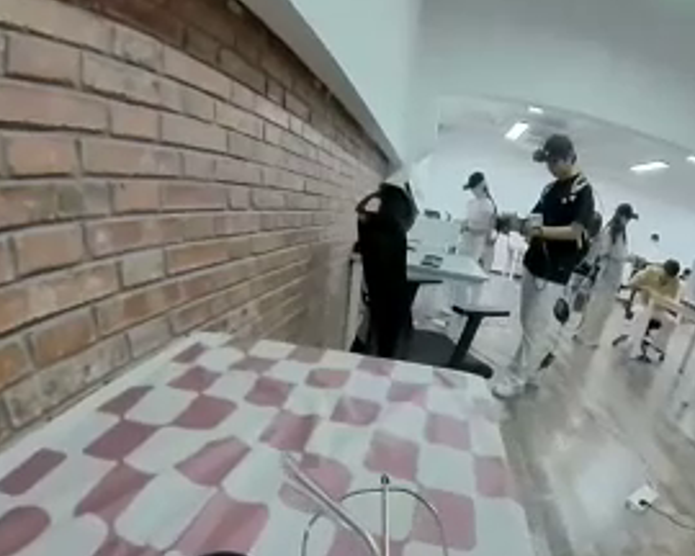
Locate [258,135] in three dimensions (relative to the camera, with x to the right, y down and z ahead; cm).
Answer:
(-22.4, -37.1, 102.7)

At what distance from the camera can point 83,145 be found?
49.7 cm

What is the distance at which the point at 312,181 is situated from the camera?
1505mm

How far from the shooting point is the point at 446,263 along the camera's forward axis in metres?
2.287

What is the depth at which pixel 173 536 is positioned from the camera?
267mm

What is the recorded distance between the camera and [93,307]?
526 mm

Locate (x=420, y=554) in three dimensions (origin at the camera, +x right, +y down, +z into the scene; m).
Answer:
(0.063, 0.233, 0.270)

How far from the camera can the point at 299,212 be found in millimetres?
1398

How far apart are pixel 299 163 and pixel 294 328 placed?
22.60 inches

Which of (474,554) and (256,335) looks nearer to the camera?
(474,554)

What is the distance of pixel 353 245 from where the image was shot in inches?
91.75

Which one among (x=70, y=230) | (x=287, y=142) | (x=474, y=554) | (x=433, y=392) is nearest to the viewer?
(x=474, y=554)

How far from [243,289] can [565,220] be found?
1923 mm

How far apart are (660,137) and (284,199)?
311.8 cm

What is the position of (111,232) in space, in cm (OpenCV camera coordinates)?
(-34.9, -8.4, 56.1)

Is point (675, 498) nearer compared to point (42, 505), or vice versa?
point (42, 505)

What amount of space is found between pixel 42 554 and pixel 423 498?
0.369 m

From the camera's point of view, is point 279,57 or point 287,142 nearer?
point 279,57

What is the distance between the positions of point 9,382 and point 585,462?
218.7 centimetres

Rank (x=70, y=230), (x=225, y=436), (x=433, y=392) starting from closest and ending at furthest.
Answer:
(x=225, y=436), (x=70, y=230), (x=433, y=392)

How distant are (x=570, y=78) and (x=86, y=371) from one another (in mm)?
3467

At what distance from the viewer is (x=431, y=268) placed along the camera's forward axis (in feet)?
6.866

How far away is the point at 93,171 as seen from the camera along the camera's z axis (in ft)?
1.705
